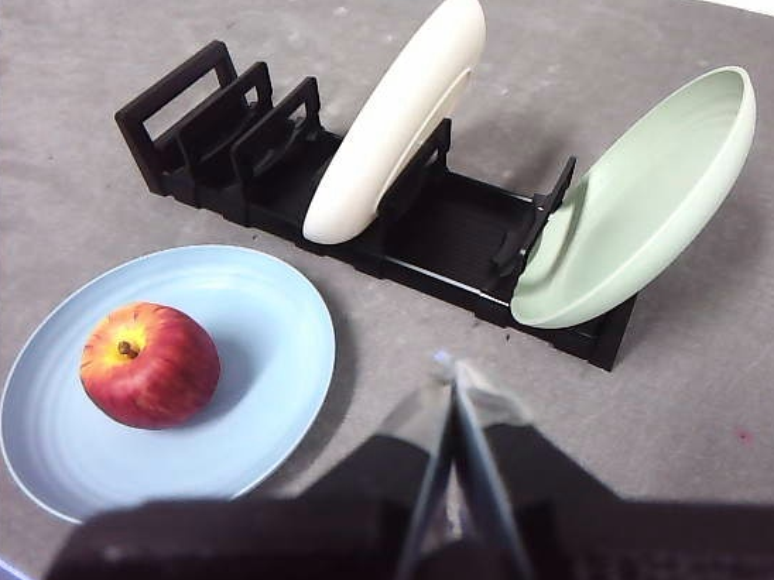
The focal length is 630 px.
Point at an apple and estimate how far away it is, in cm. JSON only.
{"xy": [149, 363], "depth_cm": 35.2}
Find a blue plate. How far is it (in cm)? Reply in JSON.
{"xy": [262, 342], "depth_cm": 43.3}
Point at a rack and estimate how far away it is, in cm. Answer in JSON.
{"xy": [444, 234], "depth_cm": 50.1}
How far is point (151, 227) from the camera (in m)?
0.507
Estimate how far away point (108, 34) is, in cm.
68.5
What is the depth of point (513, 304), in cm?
42.7
